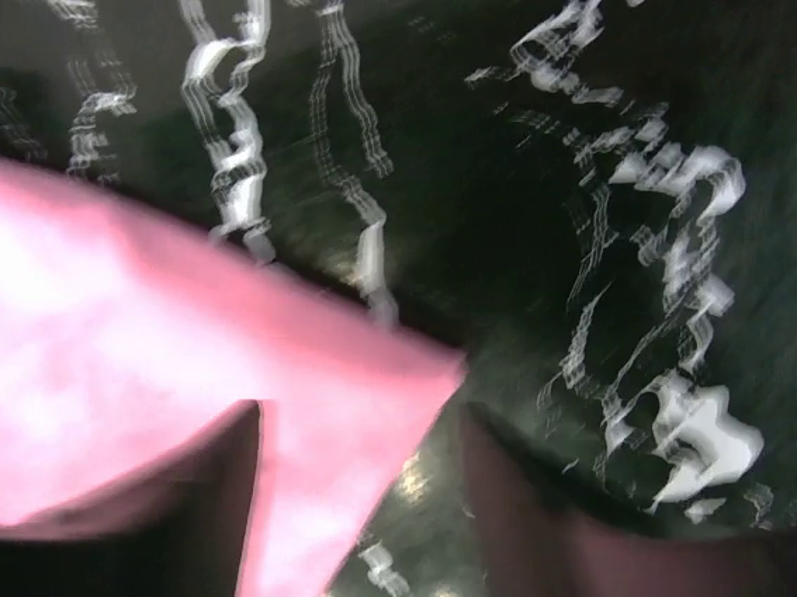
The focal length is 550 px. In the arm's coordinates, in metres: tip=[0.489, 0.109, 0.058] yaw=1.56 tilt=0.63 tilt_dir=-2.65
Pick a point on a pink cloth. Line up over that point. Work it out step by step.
Pink cloth: pixel (86, 337)
Where the gripper would land: (388, 378)
Error right in the image ≈ -0.116 m
Error up in the image ≈ 0.003 m
Image right, in the arm's axes = (cos(yaw), sin(yaw)) = (cos(1.56), sin(1.56)) = (0.011, 1.000)
Image up, in the arm's axes = (-sin(yaw), cos(yaw)) = (-1.000, 0.011)
Move = error right * image right + error up * image up = -0.116 * (0.011, 1.000) + 0.003 * (-1.000, 0.011) = (-0.004, -0.116) m
Target = tip + move = (0.489, 0.109) + (-0.004, -0.116) = (0.485, -0.007) m
Length of the move = sqrt((-0.004)^2 + (-0.116)^2) = 0.116 m
Already lined up (within 0.02 m)? 0.116 >= 0.02, so no
